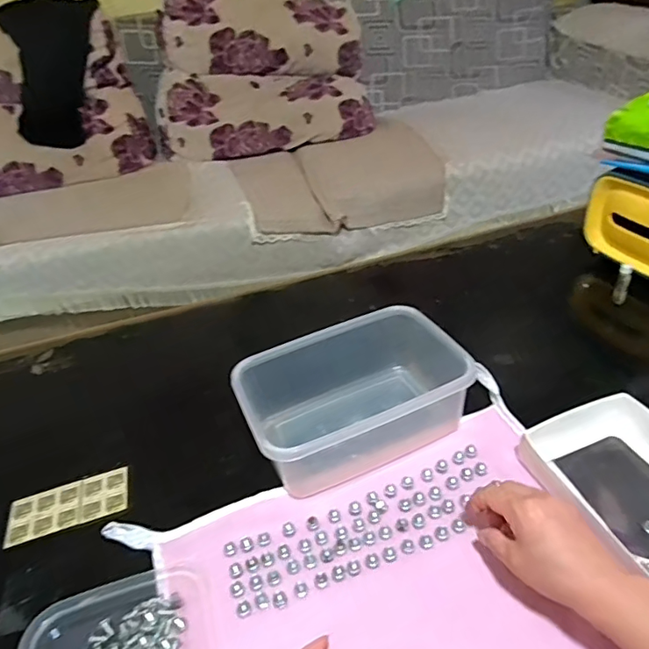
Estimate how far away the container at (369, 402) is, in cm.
58.4
